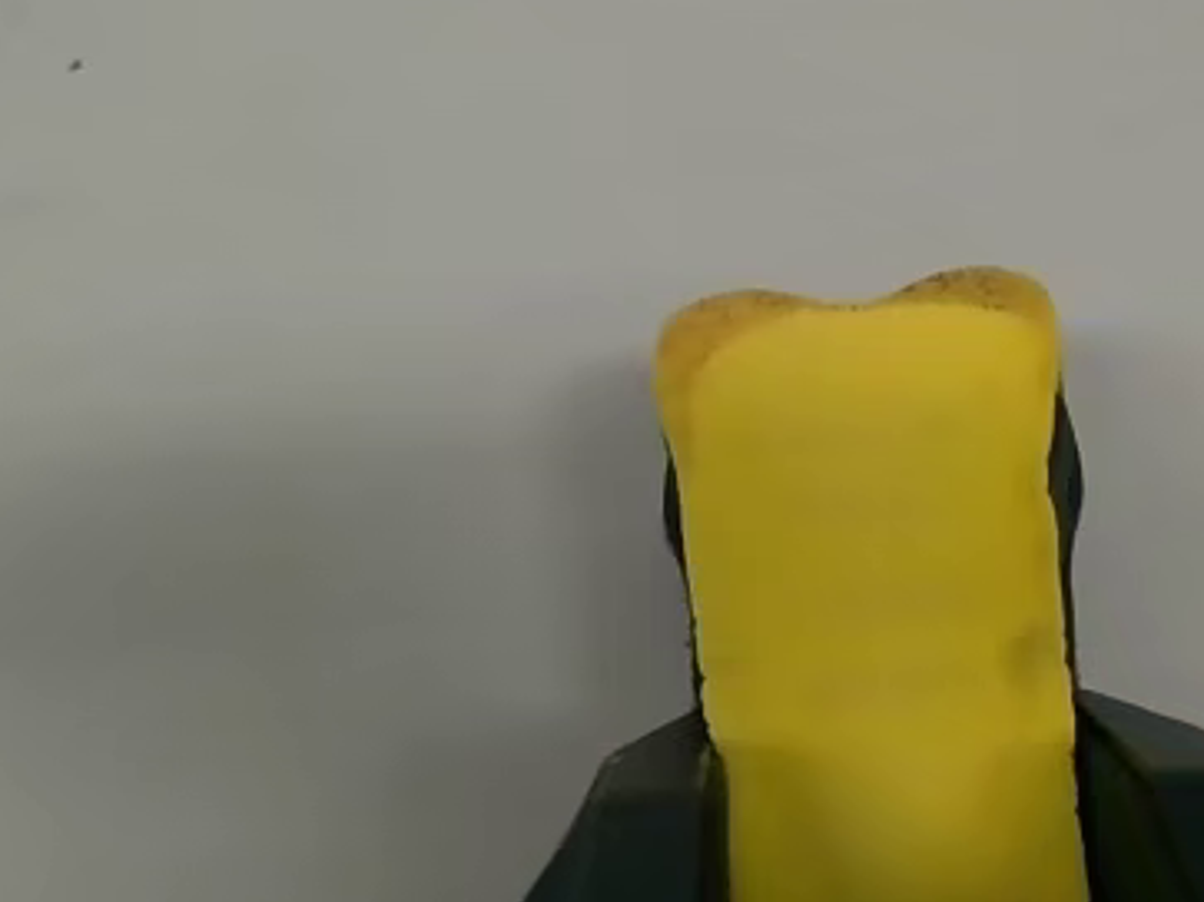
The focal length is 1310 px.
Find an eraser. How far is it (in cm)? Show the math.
Pixel: (883, 737)
Endpoints: (715, 748), (1072, 718)
Apparent size = √((1072 - 715)² + (748 - 718)²) = 358 px
Physical size ≈ 2.3 cm
Depth = focal length × physical size / apparent size = 1310 × 2.3 / 358 = 8.4 cm
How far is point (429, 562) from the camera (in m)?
0.117
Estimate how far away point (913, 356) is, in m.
0.093
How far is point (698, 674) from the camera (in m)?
0.092
